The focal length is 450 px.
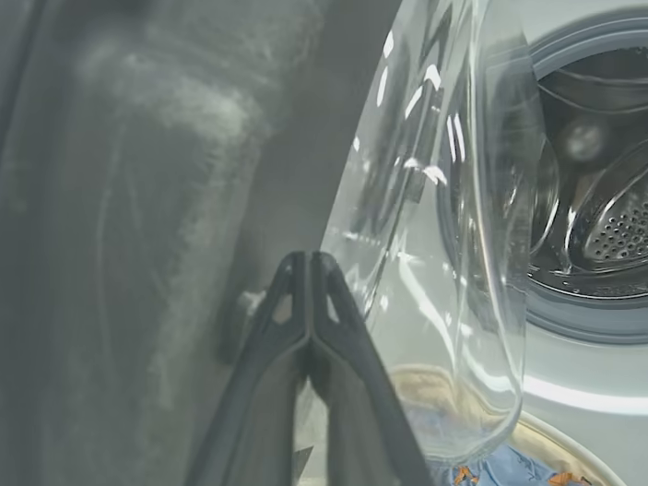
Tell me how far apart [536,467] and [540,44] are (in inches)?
17.78

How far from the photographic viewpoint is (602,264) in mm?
766

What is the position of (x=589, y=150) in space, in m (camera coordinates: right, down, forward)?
(0.424, -0.148, 0.721)

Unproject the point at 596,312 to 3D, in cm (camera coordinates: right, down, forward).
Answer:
(29.6, 7.5, 50.1)

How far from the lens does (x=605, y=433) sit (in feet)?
1.726

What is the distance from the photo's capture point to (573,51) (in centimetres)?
40.6

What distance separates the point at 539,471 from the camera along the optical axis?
0.517 m

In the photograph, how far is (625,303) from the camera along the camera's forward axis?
0.486 m

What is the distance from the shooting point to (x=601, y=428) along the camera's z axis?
0.525 m

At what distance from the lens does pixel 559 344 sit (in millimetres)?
530

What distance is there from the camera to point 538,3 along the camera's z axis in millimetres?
403

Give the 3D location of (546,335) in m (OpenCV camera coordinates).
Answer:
(0.255, 0.106, 0.533)

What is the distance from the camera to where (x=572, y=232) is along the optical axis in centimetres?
78.0
